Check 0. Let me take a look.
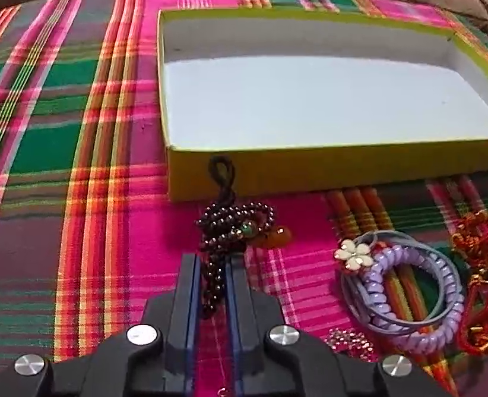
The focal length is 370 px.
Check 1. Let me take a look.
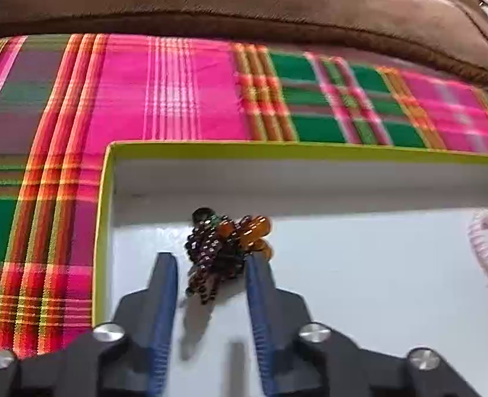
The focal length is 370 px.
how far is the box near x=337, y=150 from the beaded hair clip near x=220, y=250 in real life Approx. 3.2 inches
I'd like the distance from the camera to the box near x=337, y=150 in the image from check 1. Approx. 7.1 inches
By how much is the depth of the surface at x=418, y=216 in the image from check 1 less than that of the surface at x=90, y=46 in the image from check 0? 1.8 inches
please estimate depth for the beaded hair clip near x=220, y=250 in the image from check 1 Approx. 5.6 inches
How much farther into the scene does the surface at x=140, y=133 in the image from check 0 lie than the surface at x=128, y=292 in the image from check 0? Approx. 2.3 inches
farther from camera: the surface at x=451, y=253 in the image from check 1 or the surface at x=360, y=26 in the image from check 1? The surface at x=360, y=26 in the image from check 1
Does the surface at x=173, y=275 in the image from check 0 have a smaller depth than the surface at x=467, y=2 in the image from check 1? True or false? True
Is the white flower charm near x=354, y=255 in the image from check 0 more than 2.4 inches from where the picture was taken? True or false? True
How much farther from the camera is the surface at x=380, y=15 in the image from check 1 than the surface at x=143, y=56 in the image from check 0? 14.6 inches
